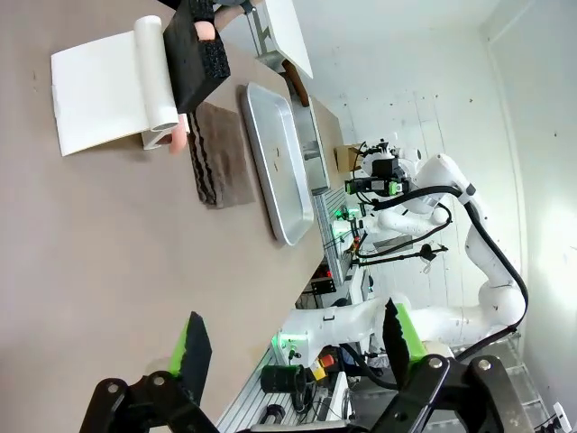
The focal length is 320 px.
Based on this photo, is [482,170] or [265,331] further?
[482,170]

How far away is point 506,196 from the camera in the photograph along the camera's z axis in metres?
3.201

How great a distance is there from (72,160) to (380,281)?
3760 mm

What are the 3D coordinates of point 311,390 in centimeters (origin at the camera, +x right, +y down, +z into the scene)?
(5.7, 54.5, 104.4)

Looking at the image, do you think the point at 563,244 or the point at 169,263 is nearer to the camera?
the point at 169,263

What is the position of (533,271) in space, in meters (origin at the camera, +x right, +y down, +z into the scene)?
(2.727, 0.443, 3.023)

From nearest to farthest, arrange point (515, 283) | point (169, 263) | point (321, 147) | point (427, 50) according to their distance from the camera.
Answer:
point (169, 263) < point (515, 283) < point (321, 147) < point (427, 50)

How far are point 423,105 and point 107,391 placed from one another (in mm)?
3892

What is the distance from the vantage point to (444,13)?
2.604 metres

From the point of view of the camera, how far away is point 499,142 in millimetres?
3114

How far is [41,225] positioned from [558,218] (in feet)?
11.310

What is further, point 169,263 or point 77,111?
point 169,263

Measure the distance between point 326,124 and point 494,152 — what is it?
83.97 inches

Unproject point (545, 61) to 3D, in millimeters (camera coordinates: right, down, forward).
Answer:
(2165, -1479, 1919)

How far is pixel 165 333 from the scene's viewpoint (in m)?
0.325

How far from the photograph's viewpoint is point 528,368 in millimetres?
3012

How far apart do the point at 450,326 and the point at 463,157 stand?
10.370 ft

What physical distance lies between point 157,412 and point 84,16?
37.8 cm

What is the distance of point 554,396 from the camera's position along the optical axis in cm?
229.4

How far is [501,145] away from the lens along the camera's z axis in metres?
3.116

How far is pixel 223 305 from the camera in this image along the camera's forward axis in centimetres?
44.9

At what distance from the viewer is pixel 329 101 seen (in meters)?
3.682

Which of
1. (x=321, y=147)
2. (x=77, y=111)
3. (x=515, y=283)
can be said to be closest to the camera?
(x=77, y=111)
